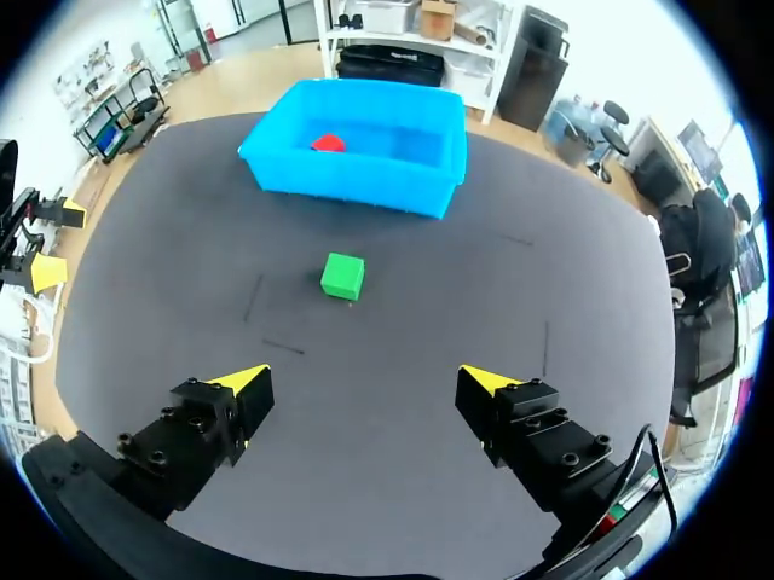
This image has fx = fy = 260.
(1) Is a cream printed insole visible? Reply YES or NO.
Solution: NO.
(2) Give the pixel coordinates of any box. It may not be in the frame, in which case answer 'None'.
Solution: (352, 181)
